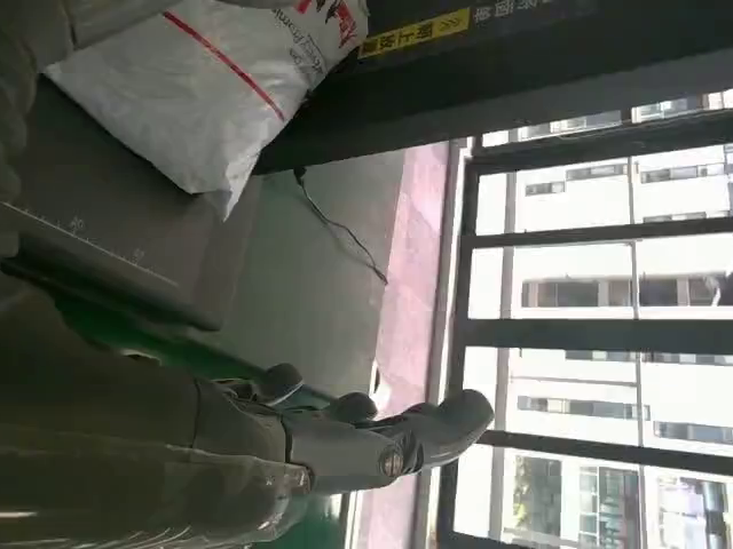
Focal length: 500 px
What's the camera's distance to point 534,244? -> around 233.6 centimetres
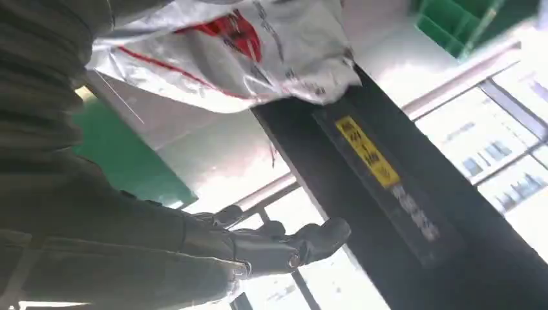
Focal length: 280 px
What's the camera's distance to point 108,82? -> around 25.9 centimetres
